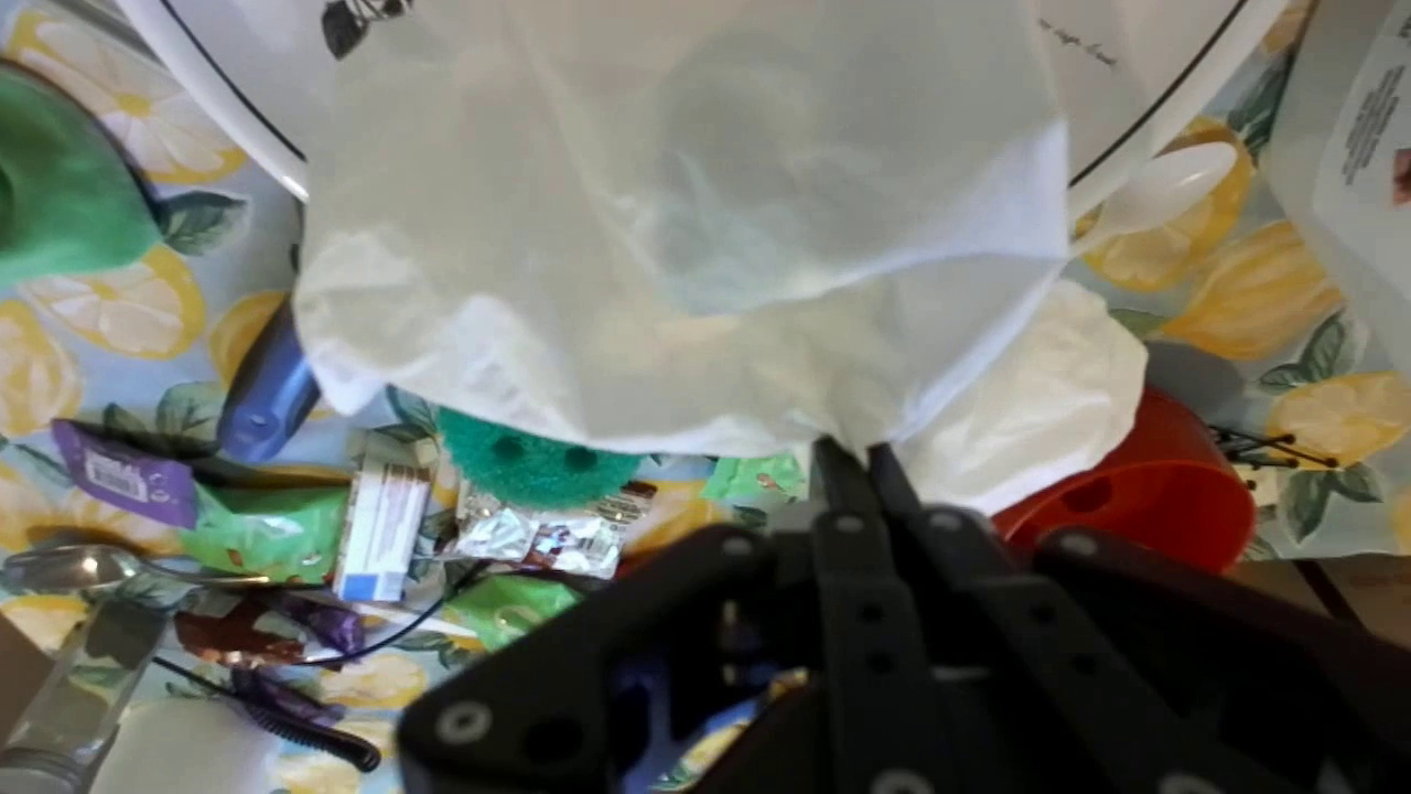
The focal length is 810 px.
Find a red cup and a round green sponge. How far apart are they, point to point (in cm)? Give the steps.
Red cup: pixel (1163, 494), depth ≈ 42.6 cm
Round green sponge: pixel (541, 472), depth ≈ 38.3 cm
Gap across the image ≈ 31.9 cm
Depth gap = 42.6 − 38.3 = 4.3 cm
Total distance = √(gap across the image² + depth gap²) = √(31.9² + 4.3²) = 32.2 cm
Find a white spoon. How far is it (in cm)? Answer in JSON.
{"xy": [1177, 174], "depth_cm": 32.6}
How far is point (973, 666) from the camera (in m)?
0.10
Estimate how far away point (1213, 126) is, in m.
0.32
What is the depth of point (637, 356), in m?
0.15
